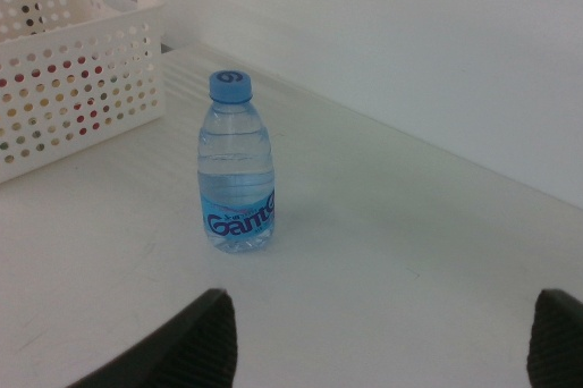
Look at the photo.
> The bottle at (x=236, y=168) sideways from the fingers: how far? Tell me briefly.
Roughly 107 millimeters left.
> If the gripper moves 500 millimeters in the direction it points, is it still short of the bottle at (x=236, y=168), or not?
no
